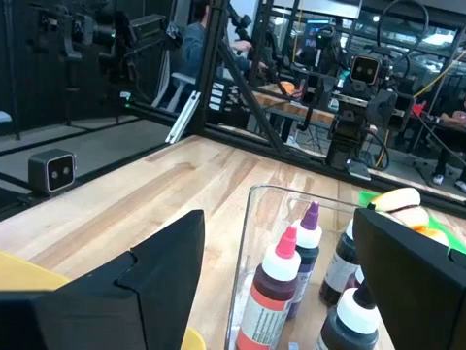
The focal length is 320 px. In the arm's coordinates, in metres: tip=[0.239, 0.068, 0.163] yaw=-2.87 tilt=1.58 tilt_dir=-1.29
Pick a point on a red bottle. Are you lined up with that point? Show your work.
Red bottle: pixel (274, 283)
Going straight down, the gripper lands: below the picture
Gap right in the picture ~ 0.020 m
Gap up in the picture ~ 0.086 m
Picture right, in the arm's axes = (cos(yaw), sin(yaw)) = (cos(-2.87), sin(-2.87)) = (-0.963, -0.268)
Picture up, in the arm's axes = (-sin(yaw), cos(yaw)) = (0.268, -0.963)
Move = gap right * picture right + gap up * picture up = 0.020 * (-0.963, -0.268) + 0.086 * (0.268, -0.963) = (0.004, -0.088) m
Goal = tip + move = (0.239, 0.068) + (0.004, -0.088) = (0.243, -0.020) m
Distance to move = sqrt(0.004**2 + (-0.088)**2) = 0.088 m
Lined up (within 0.02 m)? 0.088 >= 0.02, so no
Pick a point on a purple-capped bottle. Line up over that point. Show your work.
Purple-capped bottle: pixel (307, 225)
Going straight down, the gripper lands: below the picture
Gap right in the picture ~ 0.050 m
Gap up in the picture ~ 0.153 m
Picture right, in the arm's axes = (cos(yaw), sin(yaw)) = (cos(-2.87), sin(-2.87)) = (-0.963, -0.268)
Picture up, in the arm's axes = (-sin(yaw), cos(yaw)) = (0.268, -0.963)
Move = gap right * picture right + gap up * picture up = 0.050 * (-0.963, -0.268) + 0.153 * (0.268, -0.963) = (-0.007, -0.161) m
Goal = tip + move = (0.239, 0.068) + (-0.007, -0.161) = (0.232, -0.093) m
Distance to move = sqrt((-0.007)**2 + (-0.161)**2) = 0.161 m
Lined up already (within 0.02 m)? 0.161 >= 0.02, so no
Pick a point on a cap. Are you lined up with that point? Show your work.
Cap: pixel (358, 317)
Going straight down, the gripper lands: below the picture
Gap right in the picture ~ 0.075 m
Gap up in the picture ~ 0.064 m
Picture right, in the arm's axes = (cos(yaw), sin(yaw)) = (cos(-2.87), sin(-2.87)) = (-0.963, -0.268)
Picture up, in the arm's axes = (-sin(yaw), cos(yaw)) = (0.268, -0.963)
Move = gap right * picture right + gap up * picture up = 0.075 * (-0.963, -0.268) + 0.064 * (0.268, -0.963) = (-0.055, -0.082) m
Goal = tip + move = (0.239, 0.068) + (-0.055, -0.082) = (0.184, -0.014) m
Distance to move = sqrt((-0.055)**2 + (-0.082)**2) = 0.099 m
Lined up (within 0.02 m)? 0.099 >= 0.02, so no
